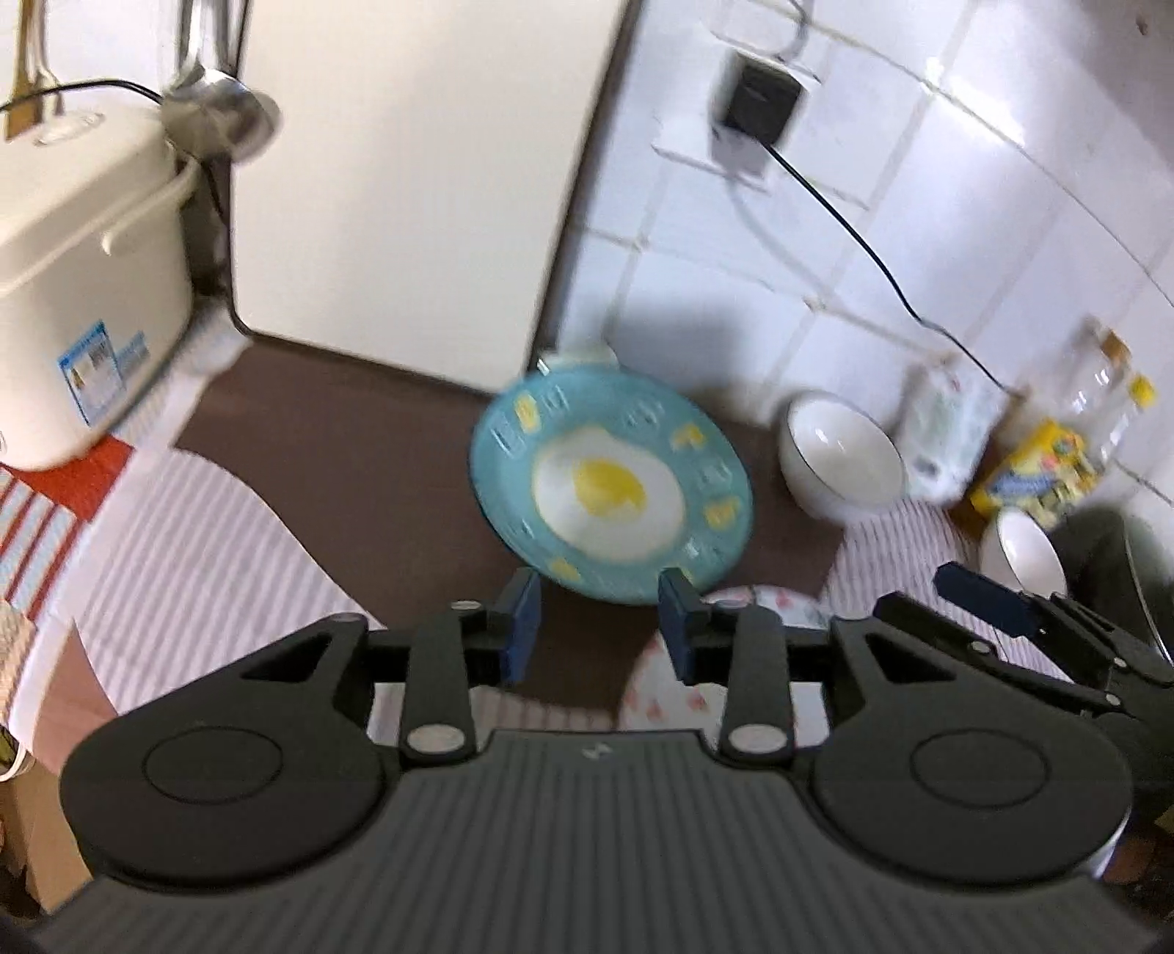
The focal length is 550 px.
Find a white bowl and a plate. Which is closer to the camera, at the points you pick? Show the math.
White bowl: pixel (841, 465), depth ≈ 44.5 cm
Plate: pixel (601, 475), depth ≈ 39.5 cm
Compare the depths: 39.5 < 44.5
Closer to the camera: plate
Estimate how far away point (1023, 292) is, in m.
0.346
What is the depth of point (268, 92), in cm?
27.0
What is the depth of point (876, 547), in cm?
42.8
